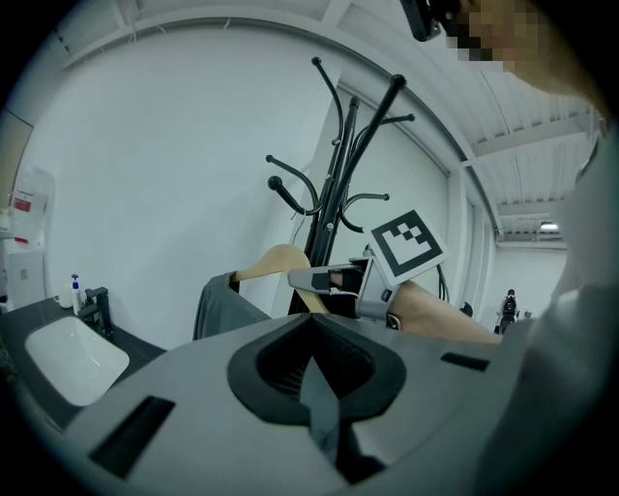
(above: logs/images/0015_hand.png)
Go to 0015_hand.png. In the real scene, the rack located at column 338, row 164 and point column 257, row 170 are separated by thirty-five centimetres, point to point.
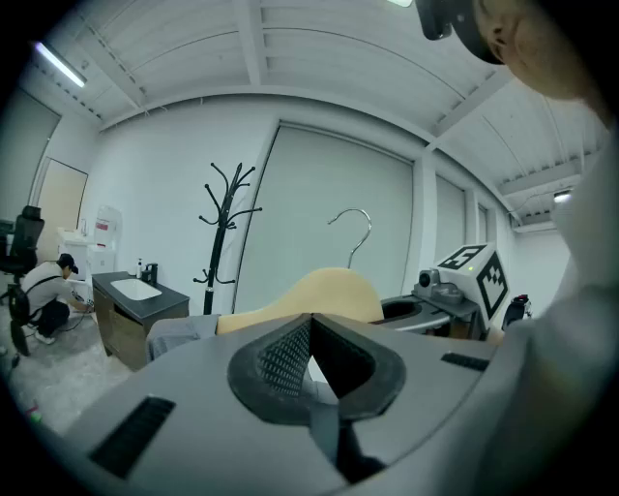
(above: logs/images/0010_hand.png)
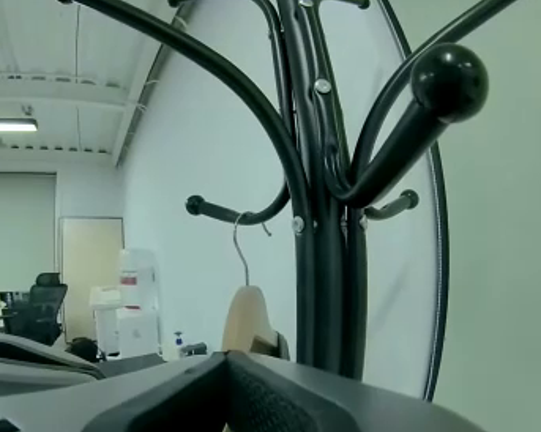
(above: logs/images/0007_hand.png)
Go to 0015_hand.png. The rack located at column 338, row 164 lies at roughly twenty-eight centimetres from the camera.
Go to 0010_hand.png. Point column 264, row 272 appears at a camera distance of one hundred twenty centimetres.
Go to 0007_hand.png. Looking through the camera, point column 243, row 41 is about seventy-seven centimetres away.
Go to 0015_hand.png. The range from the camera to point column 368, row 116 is eighty-five centimetres.
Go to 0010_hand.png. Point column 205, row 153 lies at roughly one hundred two centimetres from the camera.
